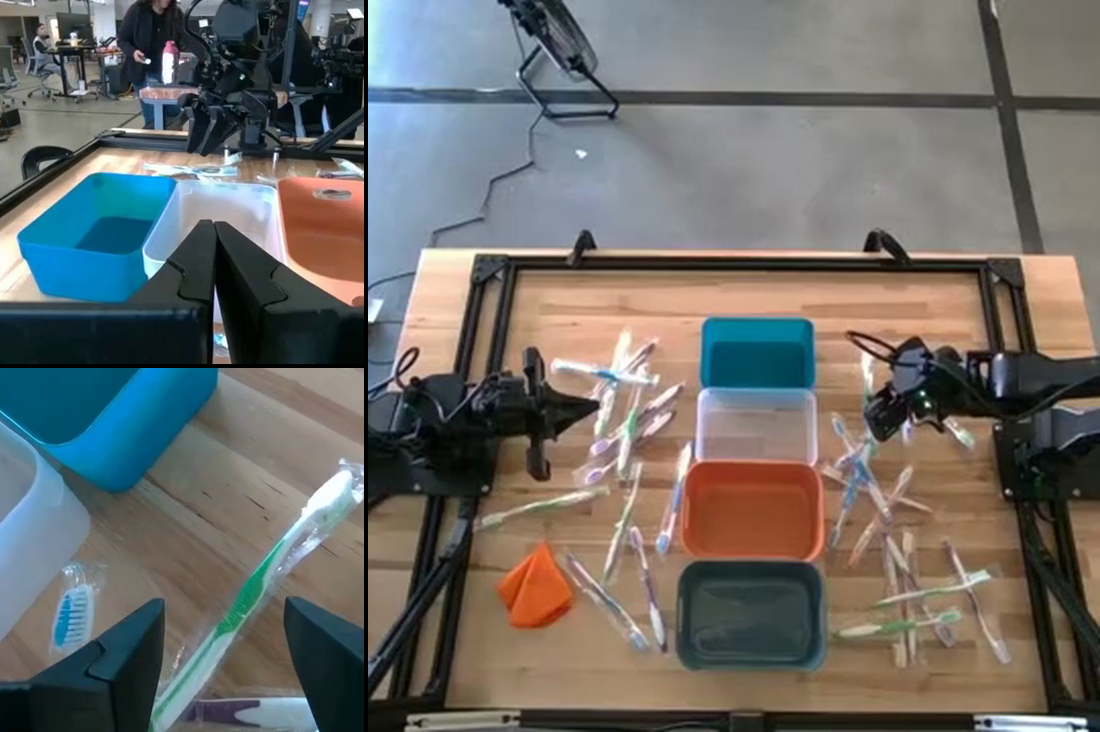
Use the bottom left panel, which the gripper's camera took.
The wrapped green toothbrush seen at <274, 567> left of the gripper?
nope
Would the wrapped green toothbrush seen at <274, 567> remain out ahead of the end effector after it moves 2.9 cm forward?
yep
